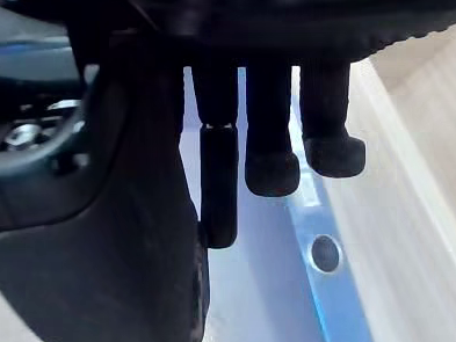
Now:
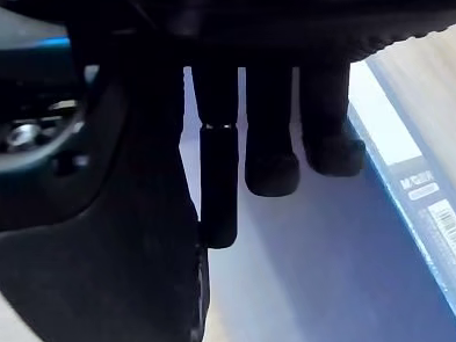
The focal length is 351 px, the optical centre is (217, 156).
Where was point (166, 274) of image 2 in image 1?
on the gripper
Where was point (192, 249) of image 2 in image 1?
on the gripper
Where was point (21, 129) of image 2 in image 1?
on the gripper
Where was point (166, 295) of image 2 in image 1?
on the gripper
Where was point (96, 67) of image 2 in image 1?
on the gripper
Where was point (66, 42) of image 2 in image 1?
on the gripper
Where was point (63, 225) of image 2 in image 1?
on the gripper
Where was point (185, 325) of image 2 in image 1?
on the gripper
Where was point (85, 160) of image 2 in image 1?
on the gripper
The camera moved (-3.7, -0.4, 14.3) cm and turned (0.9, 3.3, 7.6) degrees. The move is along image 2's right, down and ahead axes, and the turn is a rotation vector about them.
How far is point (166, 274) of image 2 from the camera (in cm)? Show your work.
In image 1: it moves with the camera, so can't triangulate
Depth ≈ 6.6 cm
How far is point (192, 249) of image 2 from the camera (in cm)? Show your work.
In image 1: it moves with the camera, so can't triangulate
Depth ≈ 7.7 cm
